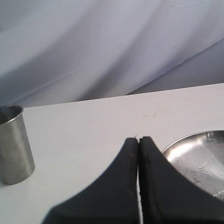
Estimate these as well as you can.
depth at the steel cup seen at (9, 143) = 360mm.
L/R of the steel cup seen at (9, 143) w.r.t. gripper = Left.
